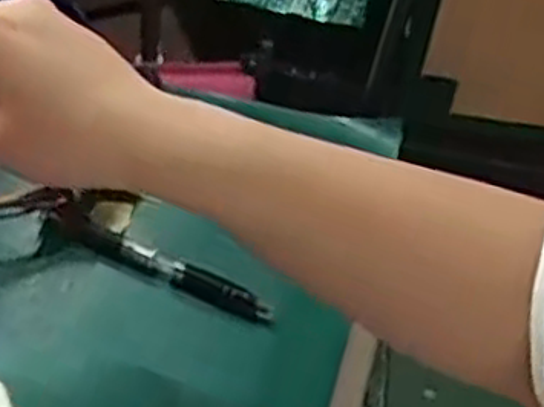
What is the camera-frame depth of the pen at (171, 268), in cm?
56.9
